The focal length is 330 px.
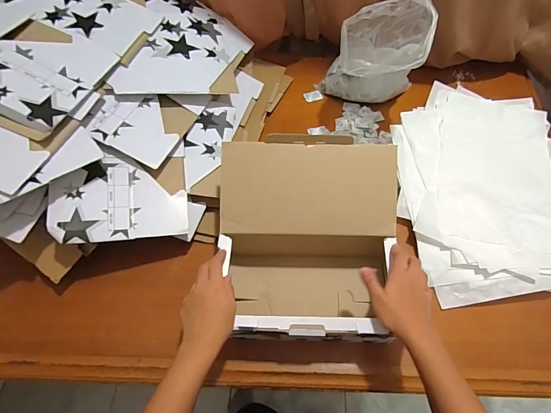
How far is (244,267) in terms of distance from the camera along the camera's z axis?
60.8 centimetres

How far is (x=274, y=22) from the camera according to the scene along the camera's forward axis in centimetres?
82.0

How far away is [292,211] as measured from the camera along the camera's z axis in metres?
0.556

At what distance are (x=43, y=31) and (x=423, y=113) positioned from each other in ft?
2.346

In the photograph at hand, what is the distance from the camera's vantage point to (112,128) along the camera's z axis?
23.25 inches

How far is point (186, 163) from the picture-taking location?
0.629 m

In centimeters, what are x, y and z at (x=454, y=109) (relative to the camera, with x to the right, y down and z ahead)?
(39.7, -21.3, 71.1)

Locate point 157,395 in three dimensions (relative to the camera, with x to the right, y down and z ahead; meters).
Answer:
(-0.130, 0.212, 0.380)

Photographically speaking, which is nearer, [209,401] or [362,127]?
[362,127]

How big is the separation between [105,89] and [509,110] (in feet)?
2.645

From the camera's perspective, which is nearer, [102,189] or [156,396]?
[156,396]

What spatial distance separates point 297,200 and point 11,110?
1.425 feet

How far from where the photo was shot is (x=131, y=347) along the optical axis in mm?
556

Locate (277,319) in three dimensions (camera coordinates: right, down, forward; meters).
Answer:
(0.005, 0.159, 0.468)

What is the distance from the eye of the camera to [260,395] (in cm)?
118.5

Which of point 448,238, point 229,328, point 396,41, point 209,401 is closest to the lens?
point 229,328

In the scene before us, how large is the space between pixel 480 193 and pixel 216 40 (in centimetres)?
61.3

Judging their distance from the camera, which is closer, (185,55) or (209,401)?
(185,55)

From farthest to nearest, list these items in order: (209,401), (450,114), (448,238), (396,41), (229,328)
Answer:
(209,401)
(450,114)
(396,41)
(448,238)
(229,328)

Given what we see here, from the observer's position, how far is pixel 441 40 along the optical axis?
714mm

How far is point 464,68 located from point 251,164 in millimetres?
667

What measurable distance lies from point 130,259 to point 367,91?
60.0 cm

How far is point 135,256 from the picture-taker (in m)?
0.624
